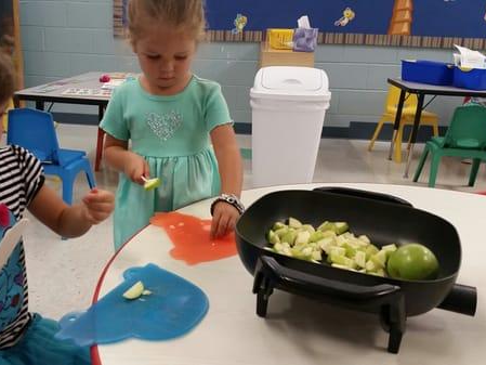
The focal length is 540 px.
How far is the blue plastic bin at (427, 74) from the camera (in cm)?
349.6
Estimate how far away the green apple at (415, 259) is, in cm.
62.3
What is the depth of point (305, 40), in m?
3.754
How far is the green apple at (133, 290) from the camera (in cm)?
71.9
